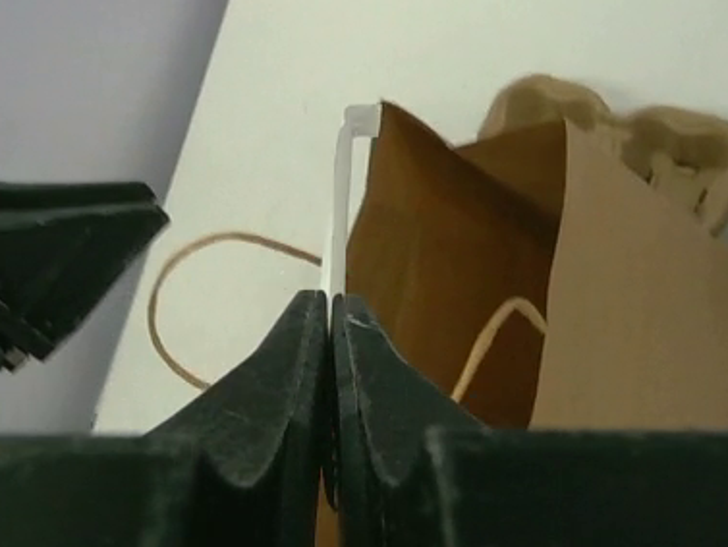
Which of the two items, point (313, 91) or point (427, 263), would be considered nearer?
point (427, 263)

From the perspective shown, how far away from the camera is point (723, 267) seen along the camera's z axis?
0.463 meters

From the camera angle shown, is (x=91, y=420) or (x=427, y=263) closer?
(x=427, y=263)

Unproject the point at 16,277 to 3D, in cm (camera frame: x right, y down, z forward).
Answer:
(-15.3, 0.2, 32.9)

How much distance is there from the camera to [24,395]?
90.5 centimetres

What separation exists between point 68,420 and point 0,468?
3.291ft

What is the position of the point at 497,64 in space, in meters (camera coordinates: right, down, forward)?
(0.131, -0.205, 0.736)

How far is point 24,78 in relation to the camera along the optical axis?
2.754 ft

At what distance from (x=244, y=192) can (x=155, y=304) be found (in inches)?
6.93

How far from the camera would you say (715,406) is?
46.1 cm

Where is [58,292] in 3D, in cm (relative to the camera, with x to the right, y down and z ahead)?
(-13.9, 0.9, 34.3)

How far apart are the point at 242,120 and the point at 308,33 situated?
133 millimetres

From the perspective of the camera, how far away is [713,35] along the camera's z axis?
623mm

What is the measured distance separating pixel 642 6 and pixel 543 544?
721 mm

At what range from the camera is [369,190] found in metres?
0.387

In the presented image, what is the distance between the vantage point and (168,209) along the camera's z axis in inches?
37.76

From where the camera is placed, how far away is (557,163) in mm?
360

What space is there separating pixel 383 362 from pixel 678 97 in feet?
1.980

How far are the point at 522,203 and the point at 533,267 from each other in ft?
0.288

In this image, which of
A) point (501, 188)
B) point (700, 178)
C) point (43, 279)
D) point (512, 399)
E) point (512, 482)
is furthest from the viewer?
point (700, 178)

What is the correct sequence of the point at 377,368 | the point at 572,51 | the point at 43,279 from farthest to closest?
the point at 572,51
the point at 43,279
the point at 377,368

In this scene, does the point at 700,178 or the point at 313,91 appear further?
the point at 313,91

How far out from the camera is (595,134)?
1.972 feet
